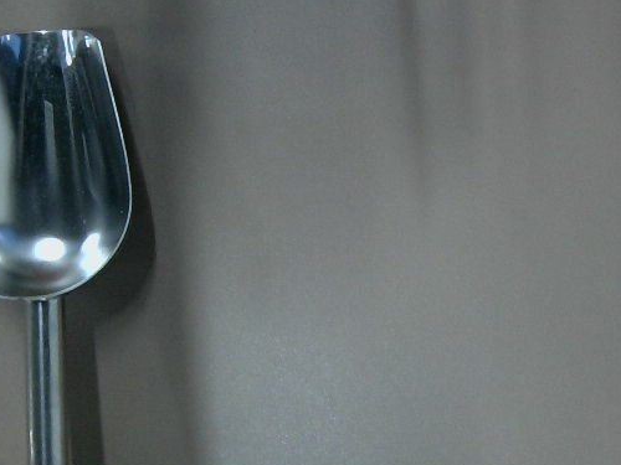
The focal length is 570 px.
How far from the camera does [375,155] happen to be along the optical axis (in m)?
0.325

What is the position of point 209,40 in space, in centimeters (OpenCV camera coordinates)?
(-5.6, -10.7, 31.9)

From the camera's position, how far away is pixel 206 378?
33.2 centimetres

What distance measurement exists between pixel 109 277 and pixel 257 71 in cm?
14.2

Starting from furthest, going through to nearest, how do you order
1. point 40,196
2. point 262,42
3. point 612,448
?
point 612,448
point 262,42
point 40,196

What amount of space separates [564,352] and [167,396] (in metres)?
0.232

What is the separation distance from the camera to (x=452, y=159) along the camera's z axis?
12.82 inches

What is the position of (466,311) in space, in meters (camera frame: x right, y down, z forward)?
(0.091, 0.046, 0.333)

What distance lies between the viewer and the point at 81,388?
33.1cm

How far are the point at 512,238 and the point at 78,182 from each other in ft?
0.786

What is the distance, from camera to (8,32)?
317mm

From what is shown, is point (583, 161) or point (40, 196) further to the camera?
point (583, 161)

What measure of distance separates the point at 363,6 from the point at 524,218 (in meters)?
0.152

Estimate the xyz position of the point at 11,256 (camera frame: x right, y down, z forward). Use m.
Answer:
(-0.146, 0.011, 0.285)

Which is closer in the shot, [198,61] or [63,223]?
[63,223]

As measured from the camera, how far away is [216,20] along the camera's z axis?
12.52 inches

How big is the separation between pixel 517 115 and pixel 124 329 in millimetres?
254

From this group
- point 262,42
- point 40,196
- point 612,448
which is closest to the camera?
point 40,196

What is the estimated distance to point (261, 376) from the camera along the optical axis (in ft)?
1.090

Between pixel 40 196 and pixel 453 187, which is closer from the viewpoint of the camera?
pixel 40 196

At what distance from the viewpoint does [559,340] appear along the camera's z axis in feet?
1.100

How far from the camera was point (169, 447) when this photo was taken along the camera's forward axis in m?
0.334

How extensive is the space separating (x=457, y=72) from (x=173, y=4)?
0.164 metres
